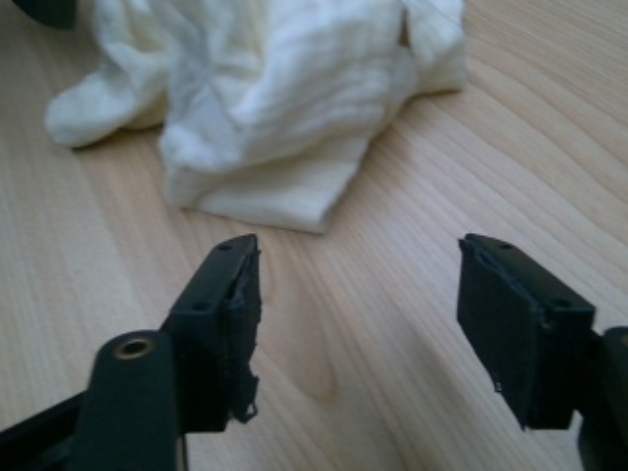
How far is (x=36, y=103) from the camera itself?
0.202m

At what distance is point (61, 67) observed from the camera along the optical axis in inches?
8.45

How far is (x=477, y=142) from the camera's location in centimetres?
15.7

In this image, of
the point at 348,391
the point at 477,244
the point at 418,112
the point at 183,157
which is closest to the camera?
the point at 477,244

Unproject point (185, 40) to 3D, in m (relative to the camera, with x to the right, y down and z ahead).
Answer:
(-0.046, -0.070, 0.152)

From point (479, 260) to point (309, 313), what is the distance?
0.060 metres

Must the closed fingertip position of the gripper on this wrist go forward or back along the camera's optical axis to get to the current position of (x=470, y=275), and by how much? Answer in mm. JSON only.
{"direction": "back", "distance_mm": 21}

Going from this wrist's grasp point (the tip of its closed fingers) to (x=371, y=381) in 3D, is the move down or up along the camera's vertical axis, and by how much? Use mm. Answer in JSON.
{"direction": "down", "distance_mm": 34}

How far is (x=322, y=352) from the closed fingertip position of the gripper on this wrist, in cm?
3.1

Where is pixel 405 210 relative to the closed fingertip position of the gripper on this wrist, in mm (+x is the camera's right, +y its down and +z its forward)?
(20, -15, 34)

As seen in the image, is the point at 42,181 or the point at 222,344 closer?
the point at 222,344

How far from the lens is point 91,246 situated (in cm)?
15.5

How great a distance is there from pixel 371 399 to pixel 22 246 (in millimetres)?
137

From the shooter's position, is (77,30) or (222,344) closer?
(222,344)

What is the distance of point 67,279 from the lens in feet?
0.488

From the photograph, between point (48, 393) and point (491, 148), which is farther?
point (491, 148)

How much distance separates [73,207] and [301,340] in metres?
0.106

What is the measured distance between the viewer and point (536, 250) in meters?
0.132

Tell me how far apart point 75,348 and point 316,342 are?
0.076 meters

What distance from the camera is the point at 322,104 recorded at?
13.6cm

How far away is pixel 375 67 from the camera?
5.41 inches

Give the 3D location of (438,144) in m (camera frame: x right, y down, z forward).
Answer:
(0.047, -0.034, 0.159)

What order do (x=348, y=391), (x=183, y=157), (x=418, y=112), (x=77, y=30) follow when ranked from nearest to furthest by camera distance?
(x=348, y=391), (x=183, y=157), (x=418, y=112), (x=77, y=30)

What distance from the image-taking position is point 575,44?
177 mm

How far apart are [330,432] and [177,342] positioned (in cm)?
6.4

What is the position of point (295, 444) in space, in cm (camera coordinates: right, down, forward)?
(-0.5, 5.5, 11.3)

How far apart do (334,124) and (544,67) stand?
0.100m
